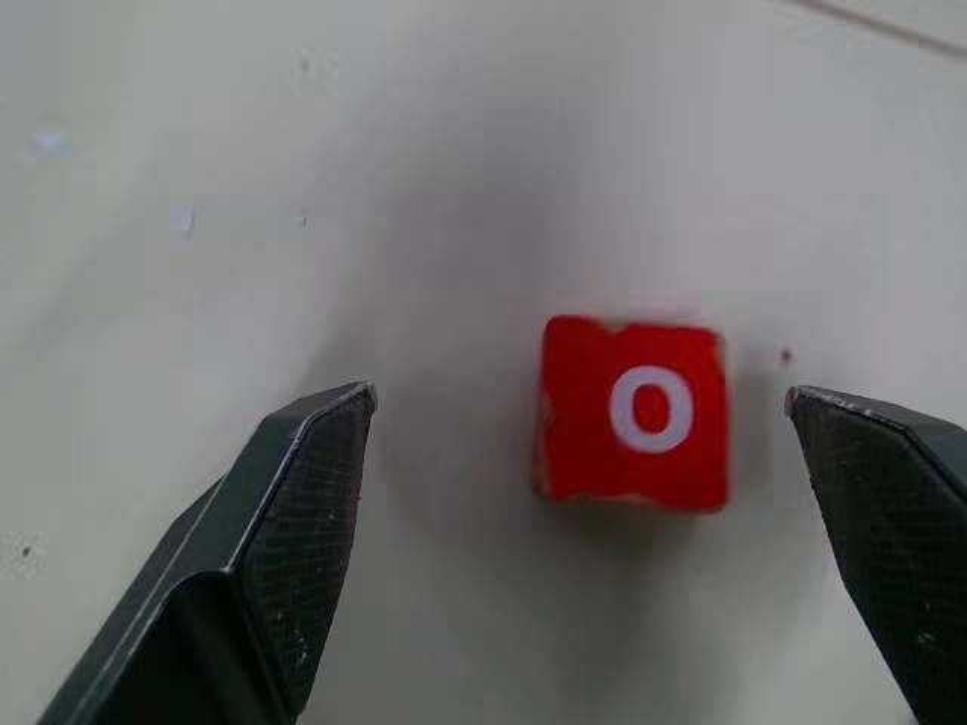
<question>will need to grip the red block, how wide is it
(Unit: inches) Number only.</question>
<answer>1.2</answer>
